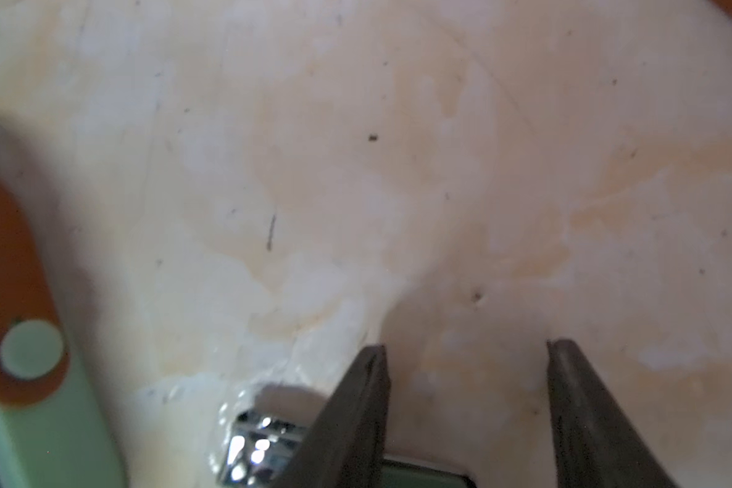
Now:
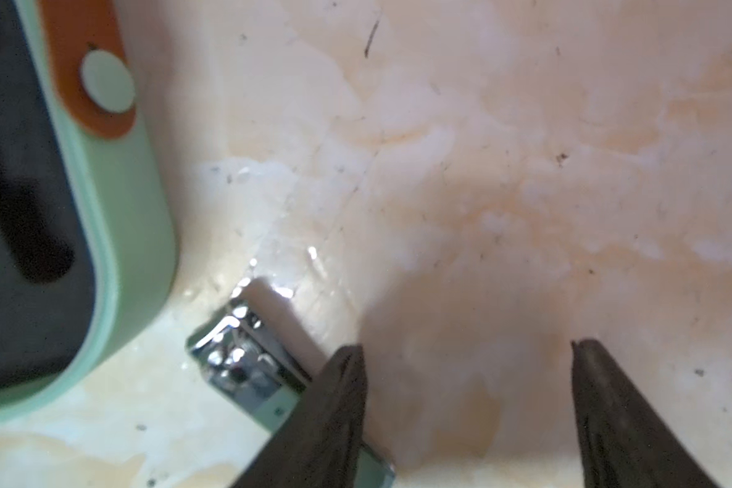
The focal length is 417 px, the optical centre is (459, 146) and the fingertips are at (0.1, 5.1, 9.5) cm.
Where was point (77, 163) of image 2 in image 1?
out of view
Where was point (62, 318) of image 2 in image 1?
out of view
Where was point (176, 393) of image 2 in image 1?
out of view
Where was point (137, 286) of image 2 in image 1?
out of view
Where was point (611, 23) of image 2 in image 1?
[492, 156]
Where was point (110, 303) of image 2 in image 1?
out of view
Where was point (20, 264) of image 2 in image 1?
out of view
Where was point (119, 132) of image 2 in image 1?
[47, 392]
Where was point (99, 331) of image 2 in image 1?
out of view
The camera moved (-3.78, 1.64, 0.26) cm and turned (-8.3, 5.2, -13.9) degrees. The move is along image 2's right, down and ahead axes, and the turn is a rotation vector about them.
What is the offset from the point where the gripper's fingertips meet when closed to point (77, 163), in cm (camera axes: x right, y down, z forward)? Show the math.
Same point in image 1: out of view, so can't triangulate
Depth by eye ≈ 8.1 cm
Right of the camera = (x - centre x) * depth / focal length = (77 - 459) * 8.1 / 417 = -7.4 cm
Down from the camera = (y - centre y) * depth / focal length = (163 - 146) * 8.1 / 417 = 0.3 cm
From the fingertips = (right, down, depth) - fingertips = (-7.4, 0.3, 8.1) - (0.1, 5.1, 9.5) = (-7.5, -4.8, -1.4) cm
Is that point where the fingertips would close? no
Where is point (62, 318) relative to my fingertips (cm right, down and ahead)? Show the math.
Same point in image 1: out of view, so can't triangulate
Depth by eye ≈ 8.6 cm
Right of the camera ≈ -8.2 cm
Down from the camera ≈ 3.3 cm
From the fingertips = (right, down, depth) - fingertips = (-8.2, 3.3, 8.6) - (0.1, 5.1, 9.5) = (-8.3, -1.8, -0.9) cm
Is that point where the fingertips would close? no
